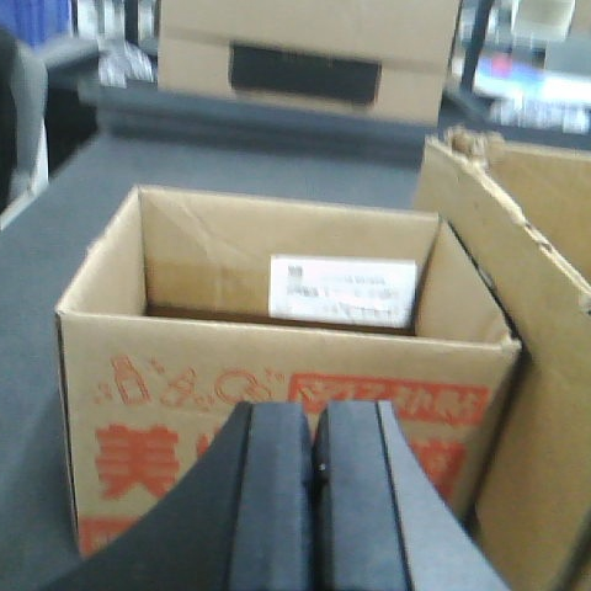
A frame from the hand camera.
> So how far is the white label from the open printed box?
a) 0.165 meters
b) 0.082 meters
a) 0.165 meters
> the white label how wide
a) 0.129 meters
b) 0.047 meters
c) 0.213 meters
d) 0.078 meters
b) 0.047 meters
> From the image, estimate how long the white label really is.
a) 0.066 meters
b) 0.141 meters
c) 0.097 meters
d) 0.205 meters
c) 0.097 meters
